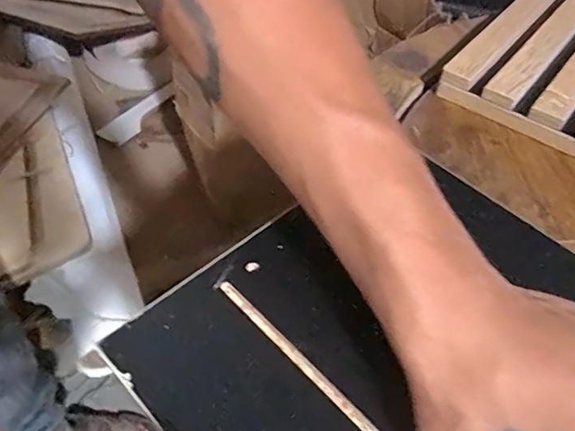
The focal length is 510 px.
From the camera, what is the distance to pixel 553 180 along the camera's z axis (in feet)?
0.940

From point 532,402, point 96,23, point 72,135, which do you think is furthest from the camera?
point 96,23

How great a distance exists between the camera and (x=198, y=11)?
7.43 inches

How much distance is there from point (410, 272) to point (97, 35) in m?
1.534

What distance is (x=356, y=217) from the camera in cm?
17.1

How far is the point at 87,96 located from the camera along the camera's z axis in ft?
4.602

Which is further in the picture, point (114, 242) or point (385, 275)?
point (114, 242)

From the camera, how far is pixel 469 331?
15.7 cm

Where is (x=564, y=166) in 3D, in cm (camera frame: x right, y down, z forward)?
(16.6, -2.9, 29.5)

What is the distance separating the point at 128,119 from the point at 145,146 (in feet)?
0.424

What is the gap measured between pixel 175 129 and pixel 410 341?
120.0 cm

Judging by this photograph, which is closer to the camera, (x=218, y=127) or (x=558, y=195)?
(x=558, y=195)

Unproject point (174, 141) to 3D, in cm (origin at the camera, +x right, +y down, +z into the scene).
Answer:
(-27.8, -18.3, 128.4)

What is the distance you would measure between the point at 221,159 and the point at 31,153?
14.74 inches

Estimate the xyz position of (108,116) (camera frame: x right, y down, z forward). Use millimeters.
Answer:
(-472, -262, 1386)

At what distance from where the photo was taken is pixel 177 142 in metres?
1.283

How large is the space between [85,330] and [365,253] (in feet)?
2.566

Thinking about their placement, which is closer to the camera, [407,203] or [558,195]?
[407,203]

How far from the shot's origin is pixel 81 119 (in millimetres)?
1196

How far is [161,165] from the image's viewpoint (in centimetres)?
127.5

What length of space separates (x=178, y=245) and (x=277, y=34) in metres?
1.057

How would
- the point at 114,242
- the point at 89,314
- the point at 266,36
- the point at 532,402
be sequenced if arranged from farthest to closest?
1. the point at 114,242
2. the point at 89,314
3. the point at 266,36
4. the point at 532,402

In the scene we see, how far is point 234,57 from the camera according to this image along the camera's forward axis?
186mm
